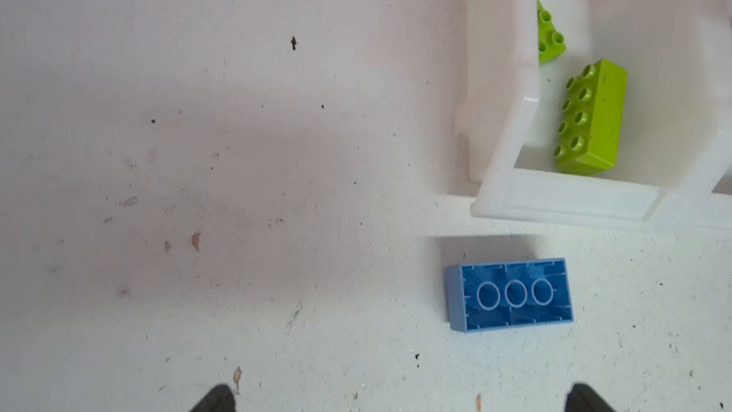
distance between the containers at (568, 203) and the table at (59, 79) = 0.263 m
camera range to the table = 0.203 m
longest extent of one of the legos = 0.070 m
